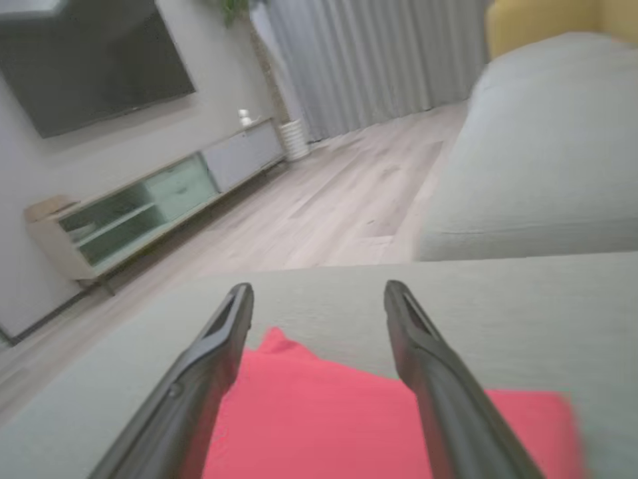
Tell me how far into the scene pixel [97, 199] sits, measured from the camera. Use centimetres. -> About 182.2 centimetres
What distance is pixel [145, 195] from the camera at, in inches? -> About 78.0 inches
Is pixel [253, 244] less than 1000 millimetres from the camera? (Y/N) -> N
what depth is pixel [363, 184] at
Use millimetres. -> About 1926 millimetres
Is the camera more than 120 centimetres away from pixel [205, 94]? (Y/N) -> Y
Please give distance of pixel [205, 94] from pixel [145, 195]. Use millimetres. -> About 1239 millimetres
